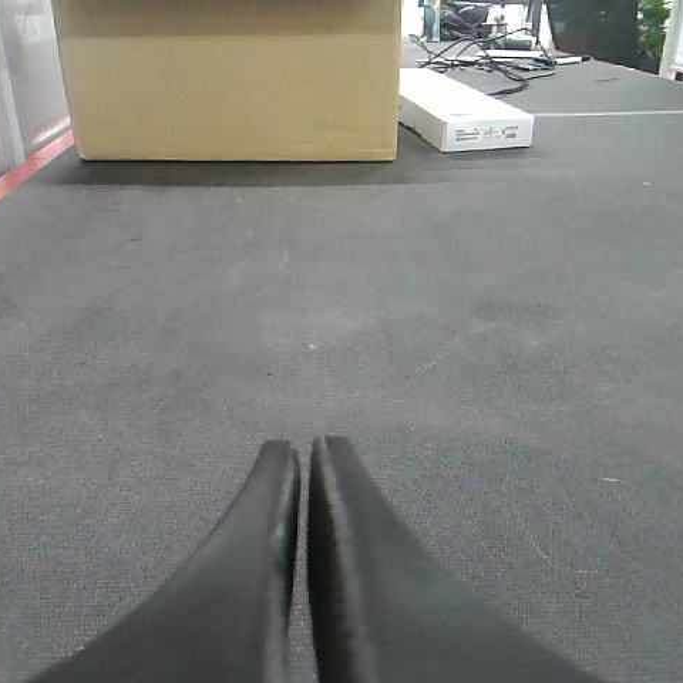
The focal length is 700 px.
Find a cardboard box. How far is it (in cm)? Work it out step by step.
Location: (171, 78)
Endpoints: (66, 80), (397, 80)
Size in the image = 397 - 66 = 331 px
Actual size ≈ 43.4 cm
Depth = focal length × actual size / size in the image = 700 × 43.4 / 331 = 91.8 cm
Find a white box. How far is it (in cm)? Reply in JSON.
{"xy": [458, 120], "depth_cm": 101.2}
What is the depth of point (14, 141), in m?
1.05
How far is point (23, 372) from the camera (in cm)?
47.0
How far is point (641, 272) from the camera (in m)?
0.61
